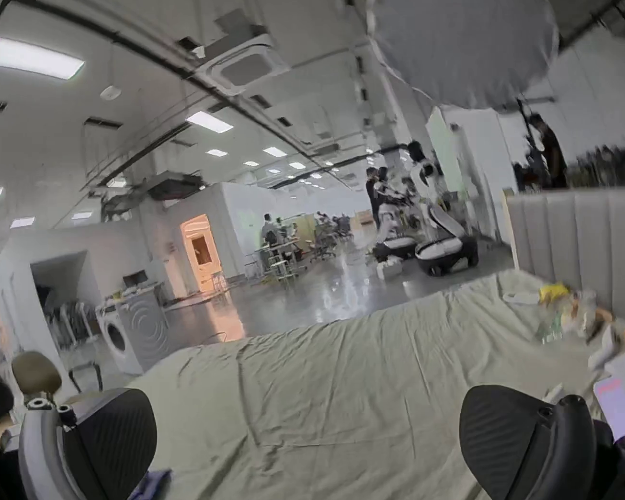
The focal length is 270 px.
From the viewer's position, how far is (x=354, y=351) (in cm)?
90.7

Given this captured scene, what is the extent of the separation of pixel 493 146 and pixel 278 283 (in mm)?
4672

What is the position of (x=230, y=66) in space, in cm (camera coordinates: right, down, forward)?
(-104.1, -238.3, 290.4)

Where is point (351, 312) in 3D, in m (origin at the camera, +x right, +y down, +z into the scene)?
(0.412, 0.656, 2.771)

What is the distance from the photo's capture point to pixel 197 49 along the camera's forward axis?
166.80 inches

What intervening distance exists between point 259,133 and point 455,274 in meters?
6.806

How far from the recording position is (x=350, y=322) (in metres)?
1.202

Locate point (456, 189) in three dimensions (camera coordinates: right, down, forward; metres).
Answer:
(2.163, -0.915, 3.669)

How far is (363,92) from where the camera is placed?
6.726 m

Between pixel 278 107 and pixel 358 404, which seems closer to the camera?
pixel 358 404

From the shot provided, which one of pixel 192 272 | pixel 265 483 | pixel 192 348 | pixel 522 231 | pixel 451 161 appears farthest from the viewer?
pixel 192 272

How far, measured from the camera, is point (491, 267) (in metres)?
2.434

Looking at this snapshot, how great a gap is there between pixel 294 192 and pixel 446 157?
15.637ft

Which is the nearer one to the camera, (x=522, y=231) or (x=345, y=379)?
(x=345, y=379)

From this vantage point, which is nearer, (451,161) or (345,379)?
(345,379)

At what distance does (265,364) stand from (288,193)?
23.563 feet

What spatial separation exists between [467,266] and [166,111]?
7.285 m

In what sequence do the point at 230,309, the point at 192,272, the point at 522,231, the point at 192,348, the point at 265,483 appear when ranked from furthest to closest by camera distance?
1. the point at 192,272
2. the point at 230,309
3. the point at 192,348
4. the point at 522,231
5. the point at 265,483

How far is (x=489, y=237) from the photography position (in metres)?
3.483

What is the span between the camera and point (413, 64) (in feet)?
3.374

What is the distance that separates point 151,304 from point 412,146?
3468 mm

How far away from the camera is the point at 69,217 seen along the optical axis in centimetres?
537.2

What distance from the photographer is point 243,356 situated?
113.8cm
